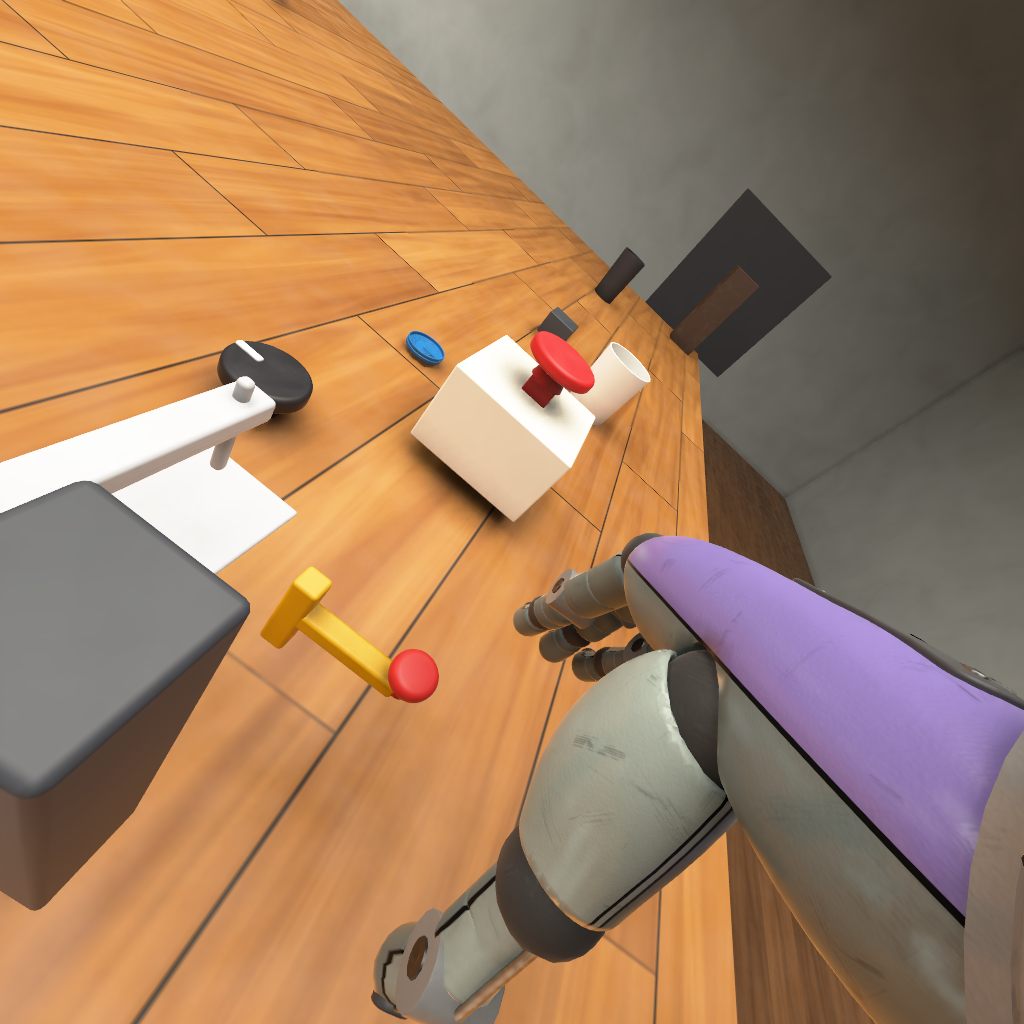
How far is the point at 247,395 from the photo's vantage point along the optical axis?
0.152 meters

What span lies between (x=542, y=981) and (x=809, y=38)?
5024 mm

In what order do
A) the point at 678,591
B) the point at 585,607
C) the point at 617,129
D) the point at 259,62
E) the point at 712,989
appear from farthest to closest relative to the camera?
the point at 617,129 > the point at 259,62 > the point at 712,989 > the point at 585,607 > the point at 678,591

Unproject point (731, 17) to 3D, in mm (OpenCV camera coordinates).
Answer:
(1543, -3477, 3271)

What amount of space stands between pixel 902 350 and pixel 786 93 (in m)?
2.185

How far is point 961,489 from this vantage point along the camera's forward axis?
10.538 feet

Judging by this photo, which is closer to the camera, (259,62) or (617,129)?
(259,62)

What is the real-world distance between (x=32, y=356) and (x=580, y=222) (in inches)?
185.95

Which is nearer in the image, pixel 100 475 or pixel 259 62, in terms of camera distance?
pixel 100 475

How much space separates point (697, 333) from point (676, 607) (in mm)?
1712

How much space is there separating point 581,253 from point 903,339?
152.32 inches

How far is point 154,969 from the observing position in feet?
0.548

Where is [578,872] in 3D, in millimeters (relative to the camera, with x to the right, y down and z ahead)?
(11, 59, 76)

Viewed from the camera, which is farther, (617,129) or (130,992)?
(617,129)

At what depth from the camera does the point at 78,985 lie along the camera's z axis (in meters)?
0.156

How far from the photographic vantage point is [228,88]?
64.1cm

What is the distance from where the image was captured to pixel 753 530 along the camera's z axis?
11.641ft

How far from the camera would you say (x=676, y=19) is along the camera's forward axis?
3359 millimetres

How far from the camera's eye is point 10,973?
150mm

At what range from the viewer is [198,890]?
0.606 feet

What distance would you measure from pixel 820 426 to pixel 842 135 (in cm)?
223.9

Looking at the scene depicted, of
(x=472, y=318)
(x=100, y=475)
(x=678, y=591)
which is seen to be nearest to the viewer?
(x=678, y=591)

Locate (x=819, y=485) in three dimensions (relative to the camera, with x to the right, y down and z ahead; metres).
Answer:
(2.991, -0.258, 4.525)
